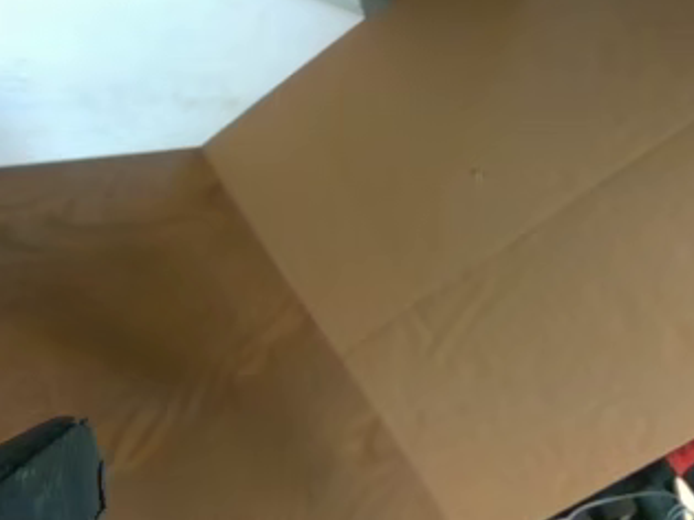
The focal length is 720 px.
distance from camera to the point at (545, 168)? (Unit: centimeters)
Approximately 104.5 centimeters.

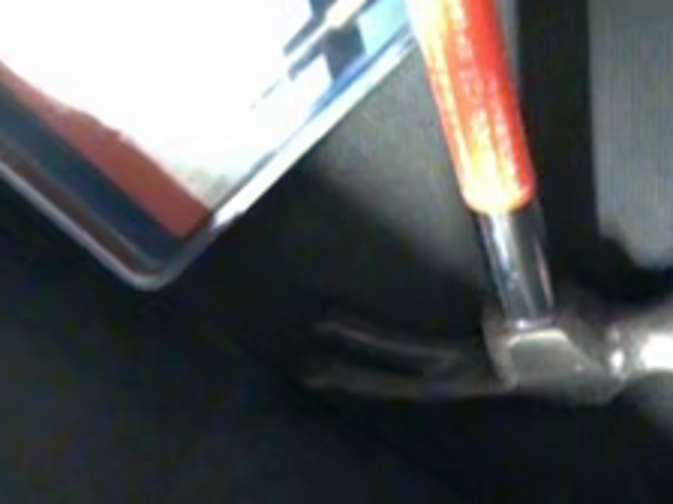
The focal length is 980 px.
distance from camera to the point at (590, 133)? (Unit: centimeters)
Approximately 14.2 centimeters.

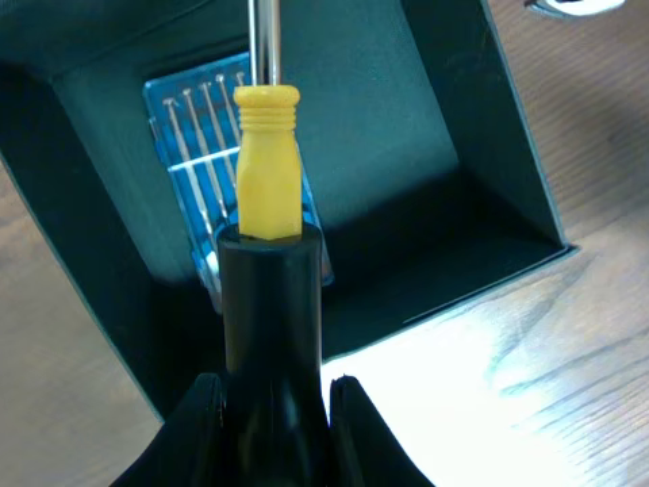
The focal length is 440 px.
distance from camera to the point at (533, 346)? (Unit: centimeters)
Approximately 29.3 centimeters.

